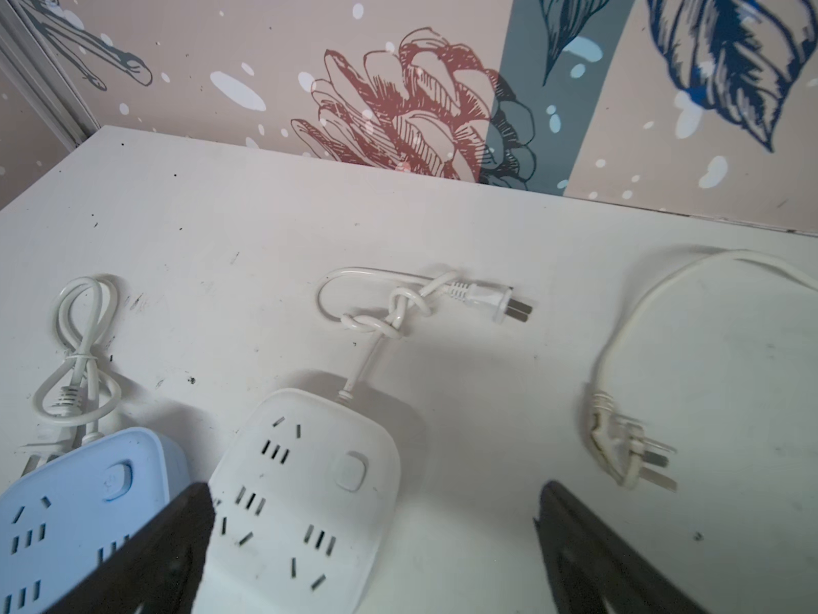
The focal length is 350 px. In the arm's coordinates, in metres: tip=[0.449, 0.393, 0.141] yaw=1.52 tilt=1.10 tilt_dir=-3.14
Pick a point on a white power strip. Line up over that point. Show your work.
White power strip: at (311, 505)
Going straight down, the gripper lands at: (390, 530)
Gap right in the image ≈ -0.040 m
Gap up in the image ≈ 0.011 m
Image right, in the arm's axes = (cos(yaw), sin(yaw)) = (cos(1.52), sin(1.52)) = (0.051, 0.999)
Image up, in the arm's axes = (-sin(yaw), cos(yaw)) = (-0.999, 0.051)
Move = gap right × image right + gap up × image up = -0.040 × (0.051, 0.999) + 0.011 × (-0.999, 0.051) = (-0.013, -0.039) m
New position = tip + move = (0.449, 0.393) + (-0.013, -0.039) = (0.436, 0.354) m
Distance to move = √((-0.013)² + (-0.039)²) = 0.041 m
Lined up before the move (within 0.02 m)? 0.041 ≥ 0.02, so no
